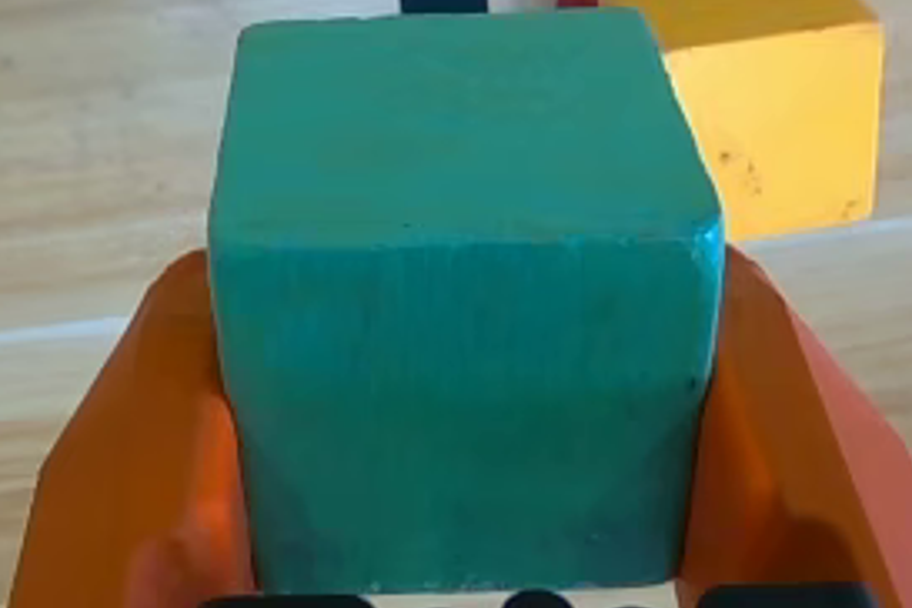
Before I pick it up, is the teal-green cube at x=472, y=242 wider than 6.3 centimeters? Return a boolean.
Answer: false
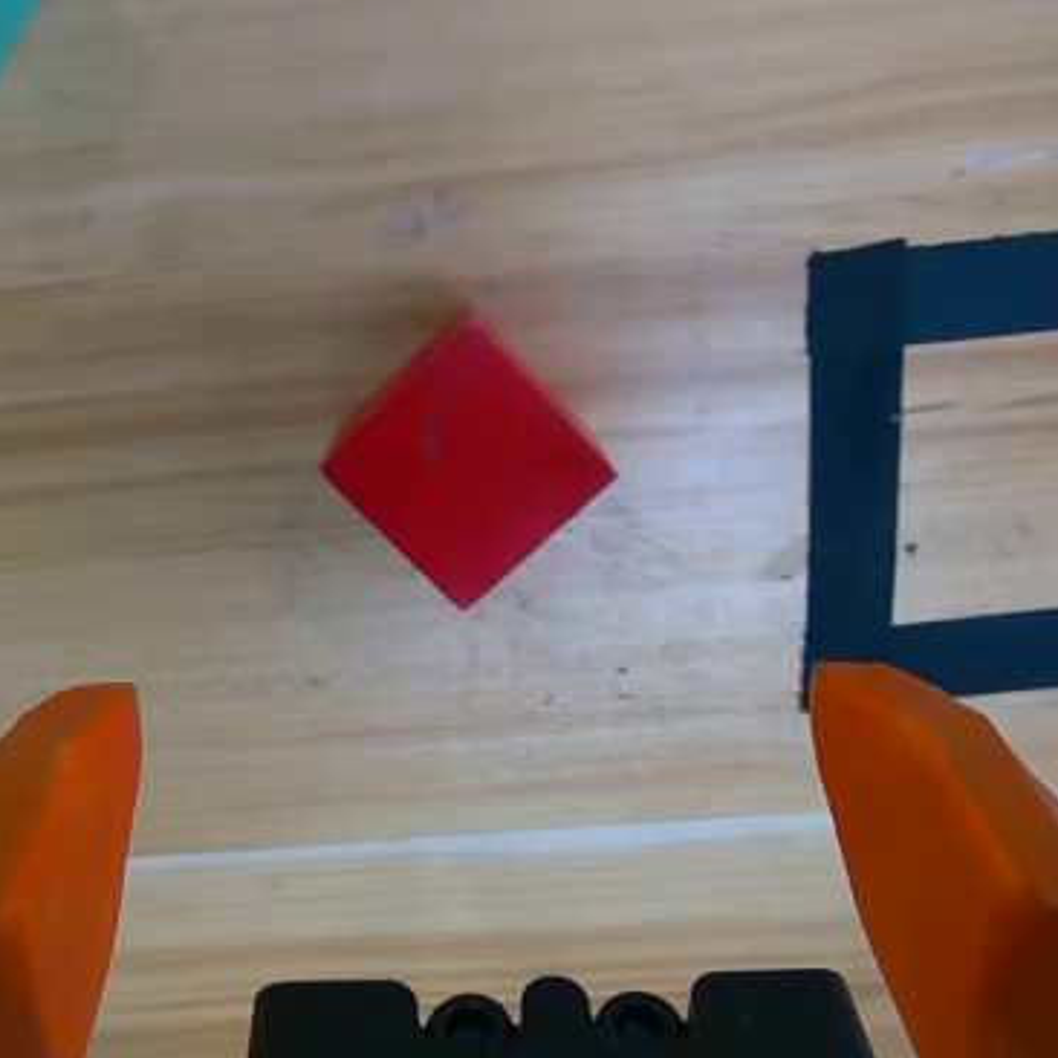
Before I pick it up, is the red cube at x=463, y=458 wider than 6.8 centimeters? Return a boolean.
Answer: false
